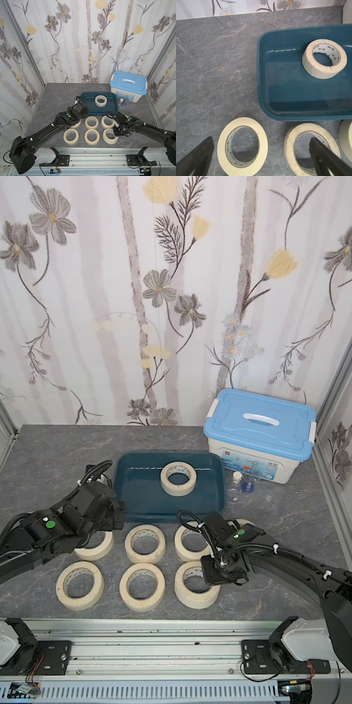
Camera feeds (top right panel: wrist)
how much sideways and how much vertical for the gripper to target the roll at <242, 144> -> Left 4.7cm, then down 15.2cm
Estimate depth: the dark teal storage box at <307, 94>. -> About 28.8cm
how much to nudge the hand left or right for the dark teal storage box at <307, 94> -> Right 13.7cm
Question for the scene: gripper goes 20cm ahead in its facing direction — is the roll at <242, 144> still beyond it? -> Nope
